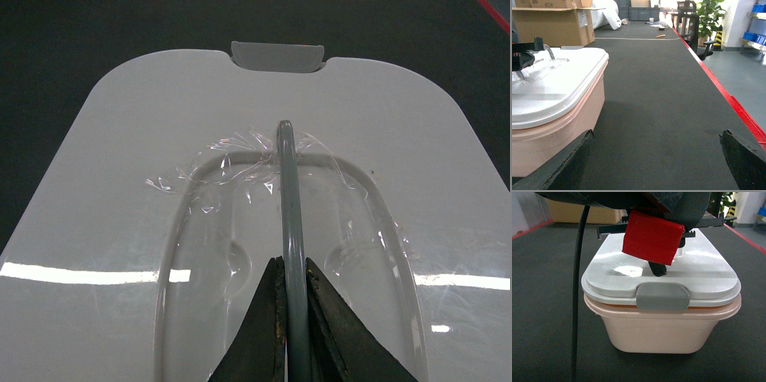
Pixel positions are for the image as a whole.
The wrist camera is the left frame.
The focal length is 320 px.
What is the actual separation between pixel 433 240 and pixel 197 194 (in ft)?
0.345

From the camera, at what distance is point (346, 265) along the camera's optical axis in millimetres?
130

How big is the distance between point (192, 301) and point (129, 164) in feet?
0.248

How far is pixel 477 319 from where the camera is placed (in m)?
0.117

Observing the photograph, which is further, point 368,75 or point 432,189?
point 368,75

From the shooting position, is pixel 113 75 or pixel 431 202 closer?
pixel 431 202

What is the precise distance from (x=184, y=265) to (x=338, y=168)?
0.286 feet

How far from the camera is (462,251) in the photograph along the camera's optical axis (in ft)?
0.441

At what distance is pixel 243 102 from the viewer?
0.602 feet

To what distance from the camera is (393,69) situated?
7.88 inches

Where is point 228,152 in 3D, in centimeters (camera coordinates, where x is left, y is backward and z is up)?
(1.6, -15.9, 2.3)

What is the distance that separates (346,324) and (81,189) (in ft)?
0.419

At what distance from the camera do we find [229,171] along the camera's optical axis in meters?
0.155

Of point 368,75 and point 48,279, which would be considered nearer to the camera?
point 48,279

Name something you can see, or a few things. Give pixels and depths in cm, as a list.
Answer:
- thin grey handle (289, 200): 9.6 cm

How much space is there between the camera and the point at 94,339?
10.9 cm

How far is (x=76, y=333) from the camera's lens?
110 mm

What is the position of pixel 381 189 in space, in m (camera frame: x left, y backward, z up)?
(-0.057, -0.153, 0.004)
